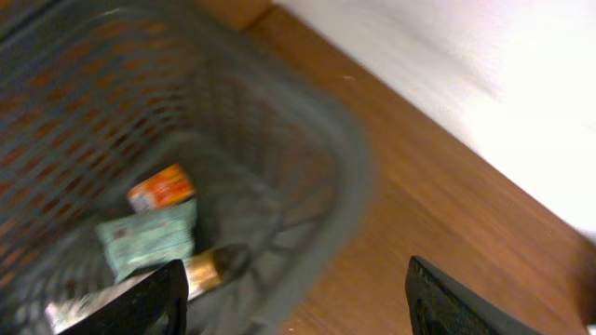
**Question:** Give the along-axis distance from the fingertip plane to the grey basket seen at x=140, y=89. Report lengths in inches.
**Answer:** Something like 11.1 inches.

**Question:** Does the grey basket appear on the left or right relative to the tool tip?
**Answer:** Left, as far as I can tell.

